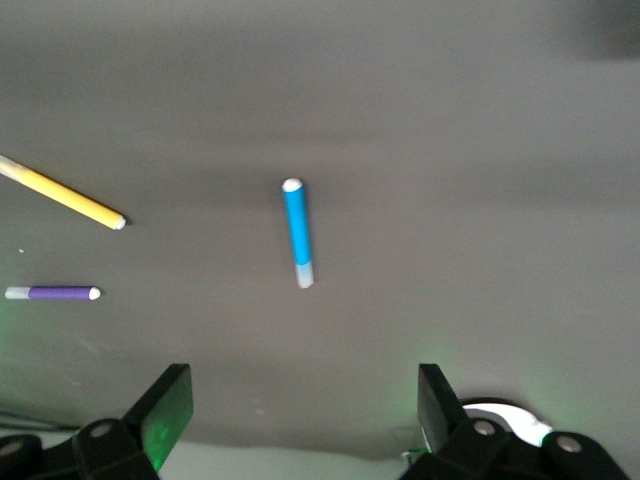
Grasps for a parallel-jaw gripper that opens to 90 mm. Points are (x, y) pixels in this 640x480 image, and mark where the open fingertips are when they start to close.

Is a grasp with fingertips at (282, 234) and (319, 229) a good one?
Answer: Yes

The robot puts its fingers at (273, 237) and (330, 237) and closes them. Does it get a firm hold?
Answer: Yes

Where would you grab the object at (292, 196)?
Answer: [[283, 238], [320, 239]]

